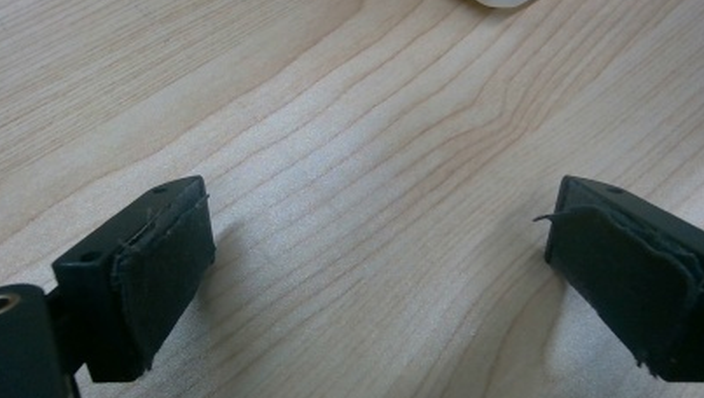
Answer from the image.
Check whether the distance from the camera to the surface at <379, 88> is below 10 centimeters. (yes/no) No
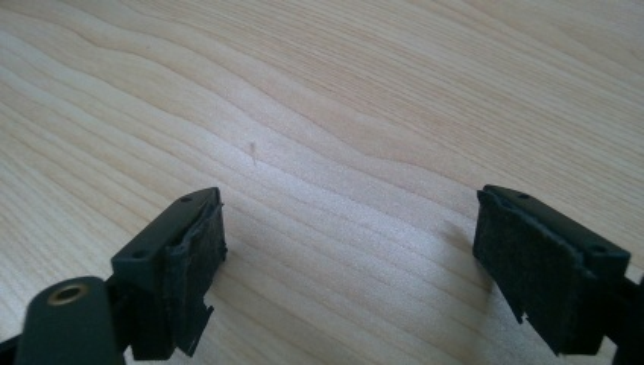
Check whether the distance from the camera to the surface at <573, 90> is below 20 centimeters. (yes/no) Yes
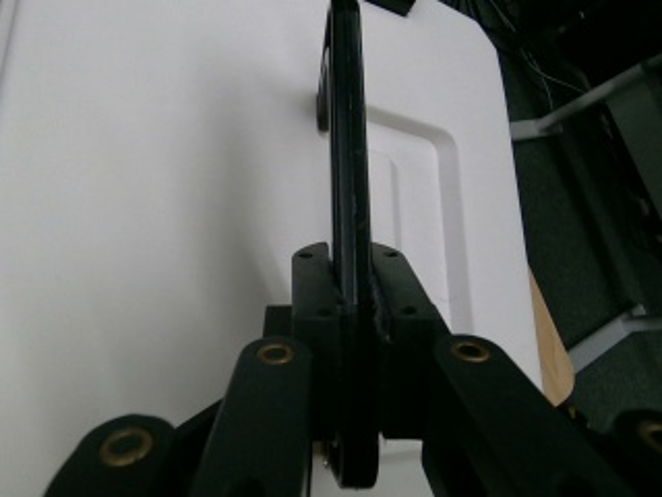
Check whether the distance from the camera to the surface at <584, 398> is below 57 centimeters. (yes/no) No
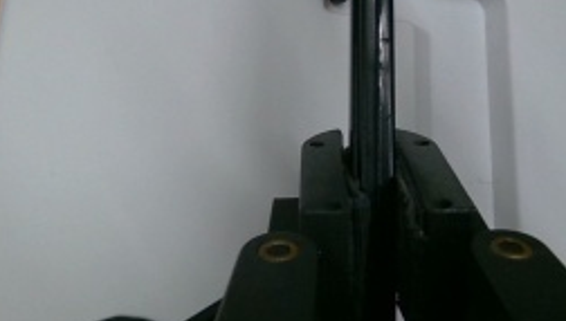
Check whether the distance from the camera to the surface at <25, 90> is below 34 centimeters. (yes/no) Yes
